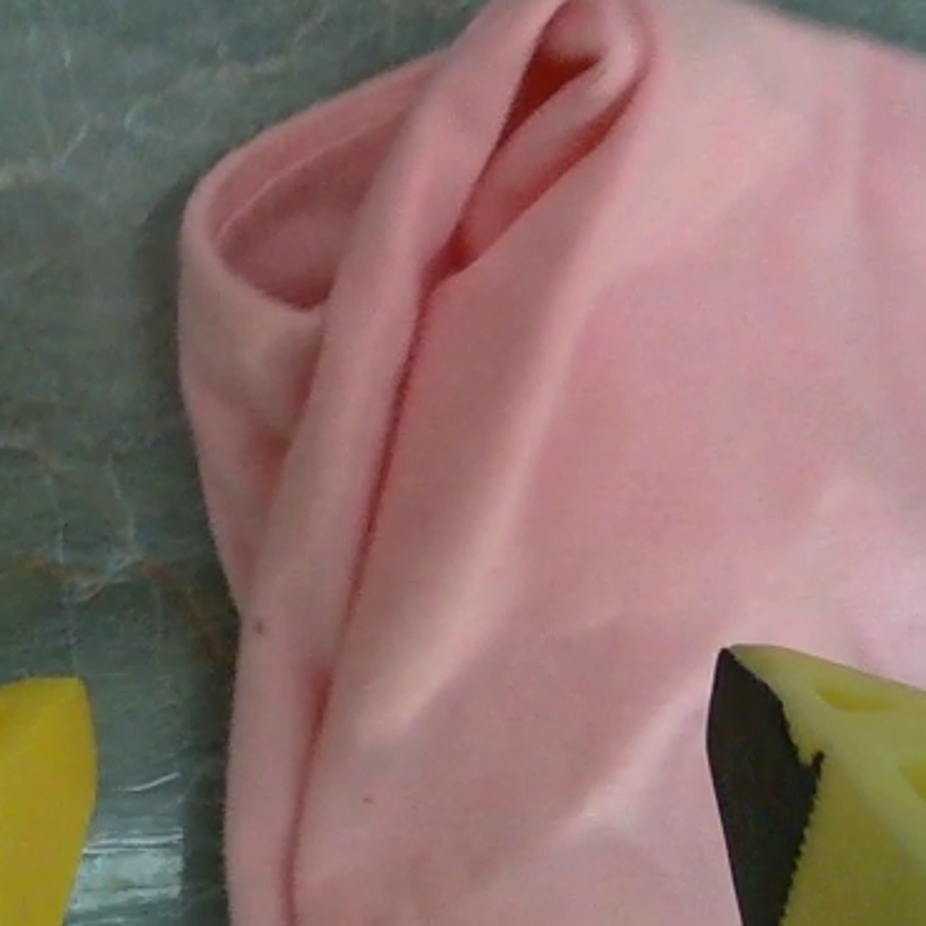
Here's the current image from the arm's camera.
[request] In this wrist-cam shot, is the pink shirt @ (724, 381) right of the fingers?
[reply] yes
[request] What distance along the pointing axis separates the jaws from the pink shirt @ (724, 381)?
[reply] 2.4in
